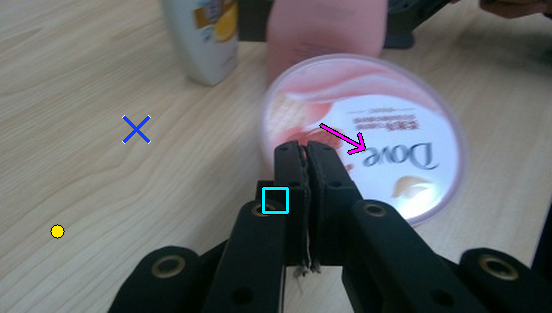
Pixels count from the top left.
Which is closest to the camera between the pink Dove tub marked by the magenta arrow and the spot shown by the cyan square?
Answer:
the spot shown by the cyan square
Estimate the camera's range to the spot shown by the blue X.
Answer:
Roughly 0.201 m from the viewpoint.
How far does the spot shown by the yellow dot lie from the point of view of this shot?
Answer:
Roughly 0.164 m.
